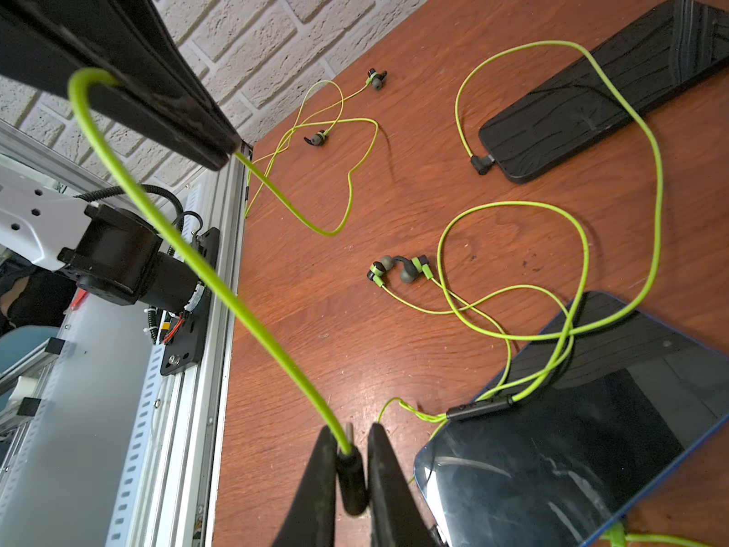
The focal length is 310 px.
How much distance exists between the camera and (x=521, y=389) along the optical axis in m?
0.168

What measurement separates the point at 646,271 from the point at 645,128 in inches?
3.30

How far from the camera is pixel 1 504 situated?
50.4 cm

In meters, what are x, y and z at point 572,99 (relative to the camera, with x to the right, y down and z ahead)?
(0.149, -0.117, 0.224)

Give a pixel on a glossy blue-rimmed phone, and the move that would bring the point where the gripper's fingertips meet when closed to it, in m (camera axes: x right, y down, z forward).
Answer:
(595, 450), offset (0.107, 0.025, 0.047)

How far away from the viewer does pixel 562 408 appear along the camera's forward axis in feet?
0.512

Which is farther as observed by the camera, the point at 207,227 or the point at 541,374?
the point at 207,227

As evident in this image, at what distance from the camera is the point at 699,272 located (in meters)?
0.157

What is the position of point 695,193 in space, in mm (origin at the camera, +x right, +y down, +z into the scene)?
(176, -40, 170)

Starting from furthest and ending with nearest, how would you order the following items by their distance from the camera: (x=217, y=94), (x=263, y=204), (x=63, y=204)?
(x=217, y=94) > (x=263, y=204) > (x=63, y=204)

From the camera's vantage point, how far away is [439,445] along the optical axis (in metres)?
0.180

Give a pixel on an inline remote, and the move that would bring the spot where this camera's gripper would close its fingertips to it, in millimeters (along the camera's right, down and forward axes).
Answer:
(481, 409), offset (65, 18, 72)

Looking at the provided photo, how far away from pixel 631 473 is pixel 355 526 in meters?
0.139

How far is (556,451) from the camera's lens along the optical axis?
150mm

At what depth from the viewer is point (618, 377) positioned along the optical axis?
15.0cm

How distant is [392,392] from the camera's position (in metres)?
0.217

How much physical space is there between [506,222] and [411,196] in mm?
87

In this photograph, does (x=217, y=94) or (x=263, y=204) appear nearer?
(x=263, y=204)

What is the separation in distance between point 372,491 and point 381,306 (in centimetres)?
18.2
